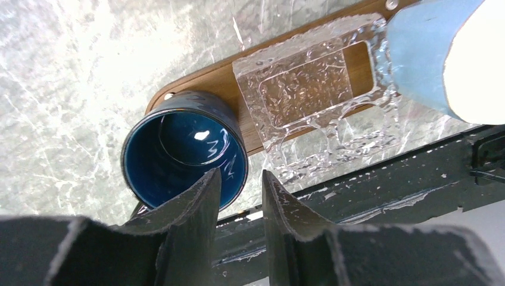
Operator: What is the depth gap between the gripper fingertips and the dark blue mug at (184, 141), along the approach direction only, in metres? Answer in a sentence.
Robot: In the pointing direction, the distance still to close between the jaws and the dark blue mug at (184, 141) is 0.084 metres.
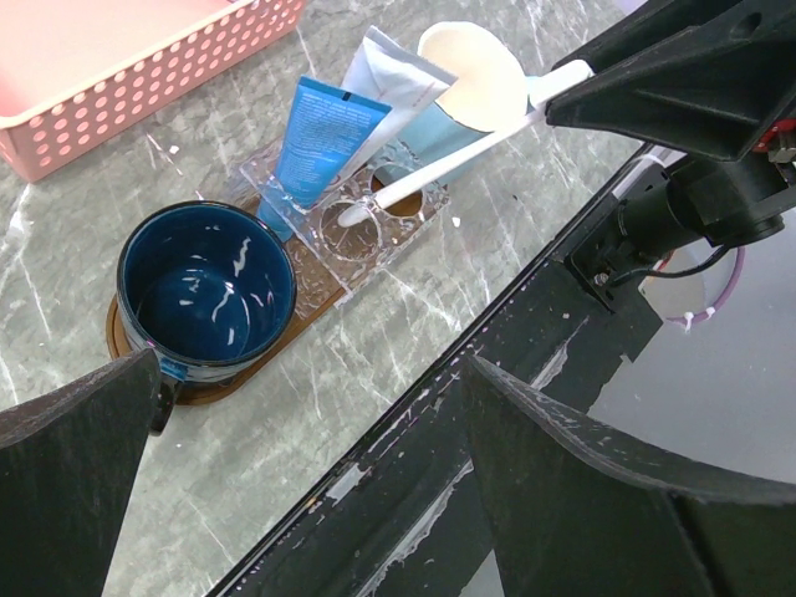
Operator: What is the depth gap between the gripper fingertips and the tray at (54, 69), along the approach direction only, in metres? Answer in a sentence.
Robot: In the pointing direction, the distance still to close between the jaws and the tray at (54, 69) is 0.298 metres.
